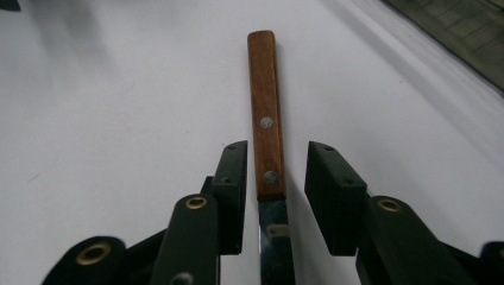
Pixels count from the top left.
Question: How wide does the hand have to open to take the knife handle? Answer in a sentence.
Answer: Side to side, the width of the knife handle is about 1.4 centimetres.

